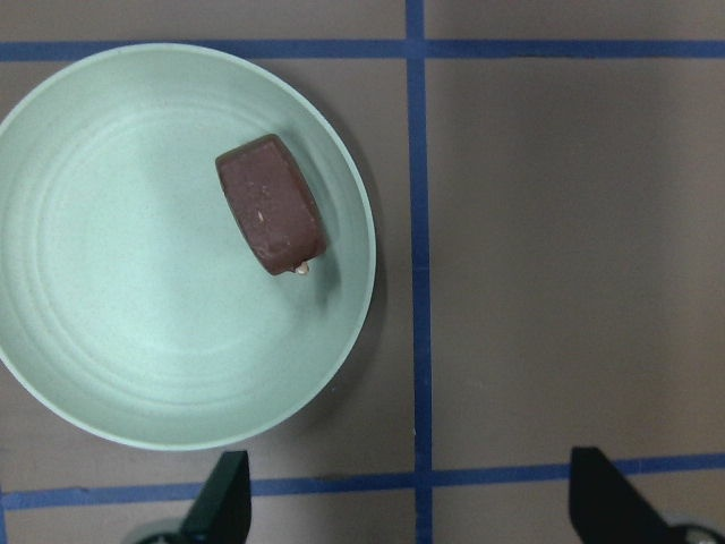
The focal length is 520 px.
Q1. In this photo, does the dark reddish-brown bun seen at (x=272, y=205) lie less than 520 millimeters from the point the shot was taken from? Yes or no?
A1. yes

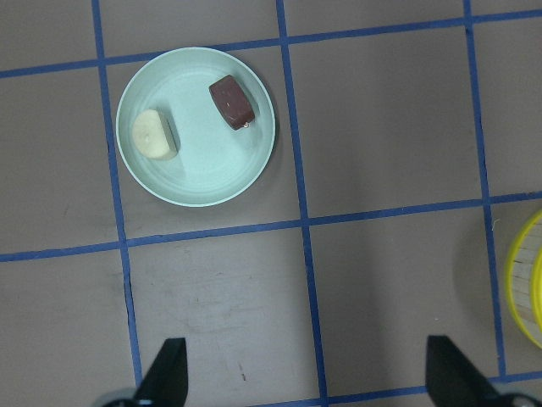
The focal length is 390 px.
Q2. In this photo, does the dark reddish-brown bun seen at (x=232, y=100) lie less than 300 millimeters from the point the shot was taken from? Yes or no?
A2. no

